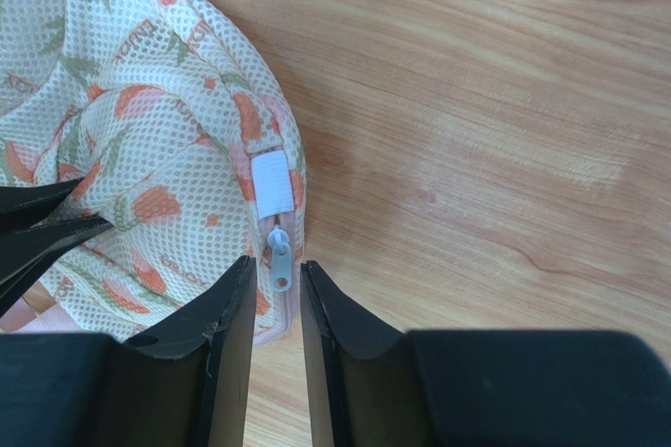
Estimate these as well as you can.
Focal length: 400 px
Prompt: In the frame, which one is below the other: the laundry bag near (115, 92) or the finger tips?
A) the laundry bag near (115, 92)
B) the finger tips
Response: B) the finger tips

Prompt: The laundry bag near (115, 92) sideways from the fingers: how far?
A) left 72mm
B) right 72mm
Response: A) left 72mm

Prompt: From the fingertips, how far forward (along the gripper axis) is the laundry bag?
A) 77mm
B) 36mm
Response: A) 77mm

